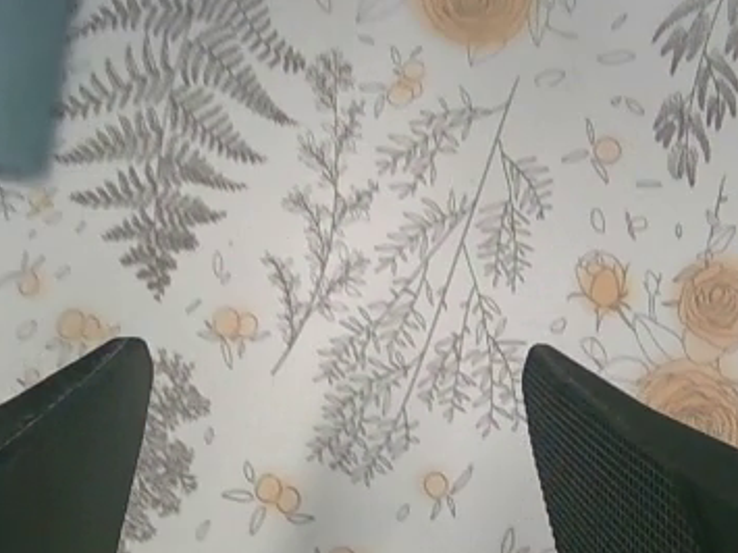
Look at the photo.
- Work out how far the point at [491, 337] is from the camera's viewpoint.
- Approximately 28.7 cm.
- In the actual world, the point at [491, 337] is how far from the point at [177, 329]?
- Approximately 11.3 cm.
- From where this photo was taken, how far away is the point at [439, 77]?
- Approximately 30.1 cm.
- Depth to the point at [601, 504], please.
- Approximately 10.5 cm.
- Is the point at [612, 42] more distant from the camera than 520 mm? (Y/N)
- N.
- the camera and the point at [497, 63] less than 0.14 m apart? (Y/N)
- N.
